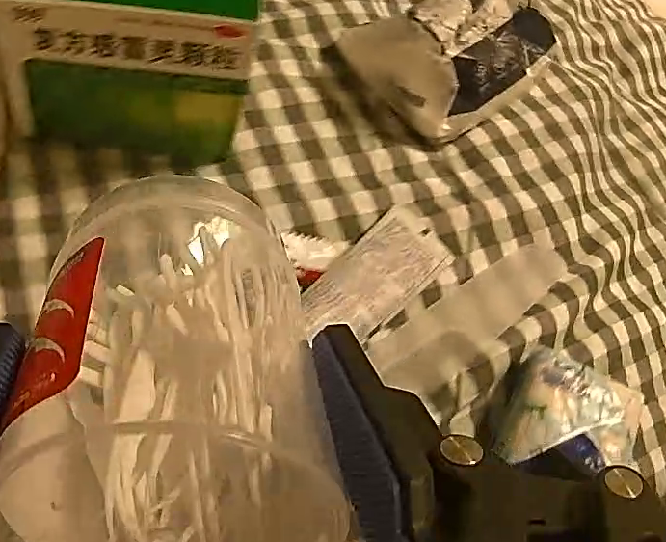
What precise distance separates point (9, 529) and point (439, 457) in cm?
6.8

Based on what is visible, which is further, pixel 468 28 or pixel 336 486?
pixel 468 28

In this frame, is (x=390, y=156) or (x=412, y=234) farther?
(x=390, y=156)

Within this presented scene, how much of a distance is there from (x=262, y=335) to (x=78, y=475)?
0.039m

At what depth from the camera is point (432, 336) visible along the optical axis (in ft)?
0.697

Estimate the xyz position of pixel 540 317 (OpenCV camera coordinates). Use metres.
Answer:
(0.082, 0.020, 0.224)

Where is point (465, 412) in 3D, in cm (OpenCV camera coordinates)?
(4.8, 4.9, 20.2)

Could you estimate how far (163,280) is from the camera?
102 millimetres

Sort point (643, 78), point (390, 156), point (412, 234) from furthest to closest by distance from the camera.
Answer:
1. point (643, 78)
2. point (390, 156)
3. point (412, 234)

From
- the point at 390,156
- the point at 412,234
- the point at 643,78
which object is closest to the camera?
the point at 412,234

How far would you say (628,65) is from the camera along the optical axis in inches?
13.99

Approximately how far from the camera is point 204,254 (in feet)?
0.363

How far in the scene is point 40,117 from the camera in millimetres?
197

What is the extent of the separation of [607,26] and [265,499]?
0.398m

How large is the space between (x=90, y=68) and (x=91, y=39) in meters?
0.013

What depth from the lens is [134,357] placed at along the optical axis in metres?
0.089

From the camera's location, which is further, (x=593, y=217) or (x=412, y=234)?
(x=593, y=217)

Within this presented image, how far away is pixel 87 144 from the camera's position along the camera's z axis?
0.694 feet

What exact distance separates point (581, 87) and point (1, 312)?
31.0cm

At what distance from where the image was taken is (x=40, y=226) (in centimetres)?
19.3

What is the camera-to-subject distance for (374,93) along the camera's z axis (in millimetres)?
273

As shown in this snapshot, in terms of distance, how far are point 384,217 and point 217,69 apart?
8.6cm

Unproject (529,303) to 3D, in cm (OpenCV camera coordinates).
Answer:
(7.9, 1.4, 22.8)
